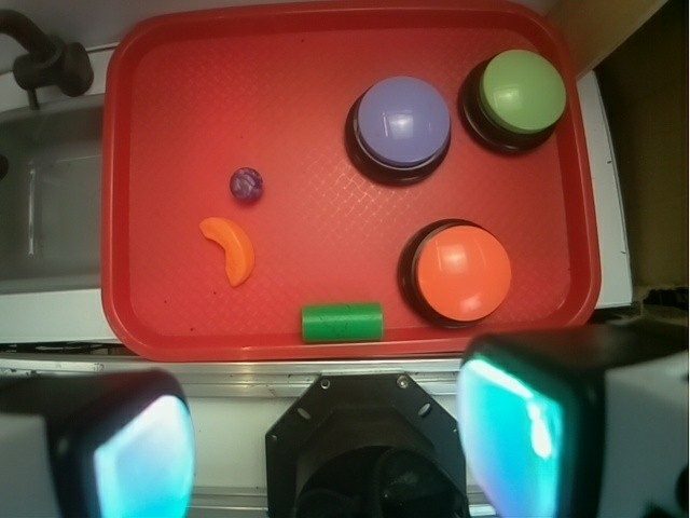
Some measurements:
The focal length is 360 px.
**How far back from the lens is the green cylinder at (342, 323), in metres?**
0.259

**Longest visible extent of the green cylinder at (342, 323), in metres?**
0.059

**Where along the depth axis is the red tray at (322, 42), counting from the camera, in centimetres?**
30.2

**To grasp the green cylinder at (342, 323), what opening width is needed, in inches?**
1.1

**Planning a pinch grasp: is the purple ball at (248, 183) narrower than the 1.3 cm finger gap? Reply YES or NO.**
NO

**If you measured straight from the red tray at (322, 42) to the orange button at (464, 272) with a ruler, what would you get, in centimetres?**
22.9

